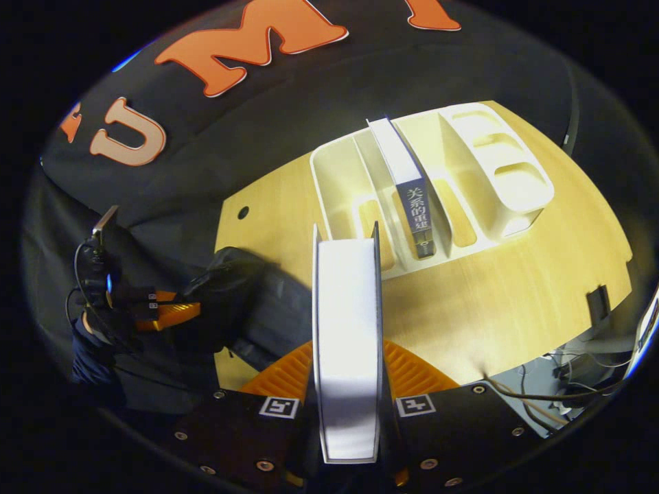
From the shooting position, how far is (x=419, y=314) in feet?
1.104

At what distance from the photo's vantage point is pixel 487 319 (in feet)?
0.901

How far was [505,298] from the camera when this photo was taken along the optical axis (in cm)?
27.2

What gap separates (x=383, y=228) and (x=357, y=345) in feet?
1.186

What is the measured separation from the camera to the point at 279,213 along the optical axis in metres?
0.626

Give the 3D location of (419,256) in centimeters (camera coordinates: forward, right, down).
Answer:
(35.8, 15.4, 1.8)

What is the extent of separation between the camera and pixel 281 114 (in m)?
0.483

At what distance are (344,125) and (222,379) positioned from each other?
956 mm

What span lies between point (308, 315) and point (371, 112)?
624mm

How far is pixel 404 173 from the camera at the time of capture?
7.62 inches

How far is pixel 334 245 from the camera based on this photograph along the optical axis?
123mm

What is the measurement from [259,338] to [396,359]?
0.478 metres

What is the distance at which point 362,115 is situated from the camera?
0.530 m

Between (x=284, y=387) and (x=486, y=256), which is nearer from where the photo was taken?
(x=284, y=387)

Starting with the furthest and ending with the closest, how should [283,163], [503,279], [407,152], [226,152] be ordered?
[283,163]
[226,152]
[503,279]
[407,152]

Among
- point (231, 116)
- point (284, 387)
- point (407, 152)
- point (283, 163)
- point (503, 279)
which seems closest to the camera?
point (284, 387)

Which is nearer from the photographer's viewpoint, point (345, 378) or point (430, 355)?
point (345, 378)

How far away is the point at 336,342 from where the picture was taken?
0.334 ft

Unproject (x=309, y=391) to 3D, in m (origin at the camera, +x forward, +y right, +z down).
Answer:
(0.081, -0.011, 0.075)

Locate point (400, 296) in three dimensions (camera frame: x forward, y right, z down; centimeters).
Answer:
(36.6, 12.5, 9.9)

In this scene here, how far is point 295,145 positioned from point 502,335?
75.8 centimetres

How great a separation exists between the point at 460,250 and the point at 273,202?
0.541 metres

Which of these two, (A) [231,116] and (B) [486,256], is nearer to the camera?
(B) [486,256]
